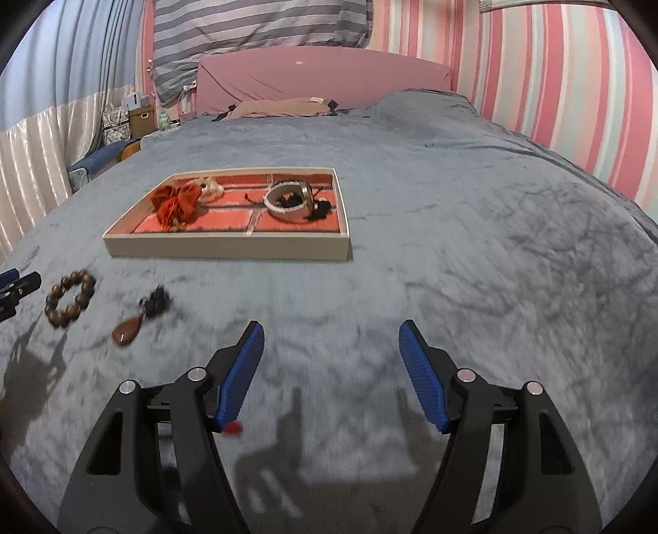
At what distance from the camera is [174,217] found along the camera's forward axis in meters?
0.314

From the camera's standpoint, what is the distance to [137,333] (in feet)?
0.584

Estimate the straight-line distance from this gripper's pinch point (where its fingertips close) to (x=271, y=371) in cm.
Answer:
8.0

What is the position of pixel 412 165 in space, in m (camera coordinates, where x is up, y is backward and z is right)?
(0.245, -0.593, 0.212)

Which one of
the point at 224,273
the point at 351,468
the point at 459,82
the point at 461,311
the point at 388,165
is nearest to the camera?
the point at 351,468

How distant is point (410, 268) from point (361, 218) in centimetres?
12.5

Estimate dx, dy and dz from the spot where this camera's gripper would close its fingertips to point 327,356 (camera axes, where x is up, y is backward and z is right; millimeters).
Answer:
(-38, -60, -2)

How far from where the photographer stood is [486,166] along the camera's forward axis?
474 millimetres

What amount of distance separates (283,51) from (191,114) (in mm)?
893

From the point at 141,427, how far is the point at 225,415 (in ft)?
0.098

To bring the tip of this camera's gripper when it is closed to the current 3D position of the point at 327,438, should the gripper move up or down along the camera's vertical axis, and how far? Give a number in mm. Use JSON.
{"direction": "down", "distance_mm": 81}

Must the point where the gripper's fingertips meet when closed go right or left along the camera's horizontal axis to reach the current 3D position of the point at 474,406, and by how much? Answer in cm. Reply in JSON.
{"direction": "right", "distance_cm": 4.2}

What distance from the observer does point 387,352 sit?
0.193m

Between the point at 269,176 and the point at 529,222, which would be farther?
the point at 269,176

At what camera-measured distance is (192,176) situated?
430mm

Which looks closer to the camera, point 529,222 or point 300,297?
point 300,297

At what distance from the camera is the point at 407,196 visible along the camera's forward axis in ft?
1.427

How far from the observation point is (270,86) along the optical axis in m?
1.507

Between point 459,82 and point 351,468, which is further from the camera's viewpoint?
point 459,82

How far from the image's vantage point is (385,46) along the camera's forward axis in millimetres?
1416

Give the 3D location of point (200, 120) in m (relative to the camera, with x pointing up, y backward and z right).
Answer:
(0.944, -1.349, -0.861)

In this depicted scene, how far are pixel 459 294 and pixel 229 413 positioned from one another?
0.245 metres

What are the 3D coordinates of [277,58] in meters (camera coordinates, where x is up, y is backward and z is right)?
(1.502, -1.400, -0.380)

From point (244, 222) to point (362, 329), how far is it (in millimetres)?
227

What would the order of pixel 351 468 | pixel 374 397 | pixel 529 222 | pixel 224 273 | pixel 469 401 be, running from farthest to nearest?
1. pixel 529 222
2. pixel 224 273
3. pixel 374 397
4. pixel 351 468
5. pixel 469 401

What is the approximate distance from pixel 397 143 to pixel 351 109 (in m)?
0.993

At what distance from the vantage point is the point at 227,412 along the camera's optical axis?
6.4 centimetres
